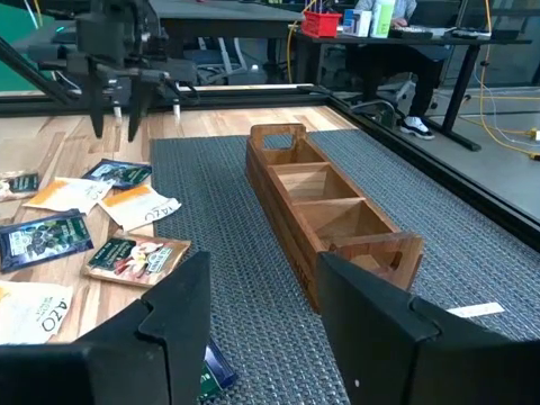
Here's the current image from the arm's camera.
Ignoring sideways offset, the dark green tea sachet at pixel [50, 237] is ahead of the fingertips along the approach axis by 21.6 cm.
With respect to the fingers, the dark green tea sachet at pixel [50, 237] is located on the left.
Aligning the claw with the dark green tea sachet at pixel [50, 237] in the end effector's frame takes 18.6 cm to the left and 9.6 cm down.
